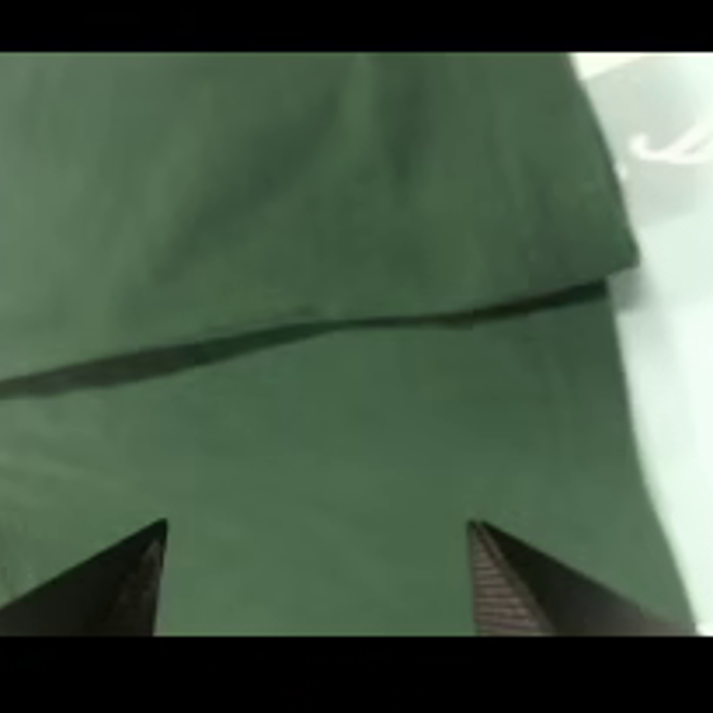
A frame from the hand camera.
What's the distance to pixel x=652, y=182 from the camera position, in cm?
Around 18.8 cm

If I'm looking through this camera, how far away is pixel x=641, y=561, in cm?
Around 21.7 cm

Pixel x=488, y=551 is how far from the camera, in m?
Around 0.178 m

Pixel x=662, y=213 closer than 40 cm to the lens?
Yes

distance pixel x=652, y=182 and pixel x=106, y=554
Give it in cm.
Around 14.7 cm

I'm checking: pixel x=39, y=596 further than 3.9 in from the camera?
Yes

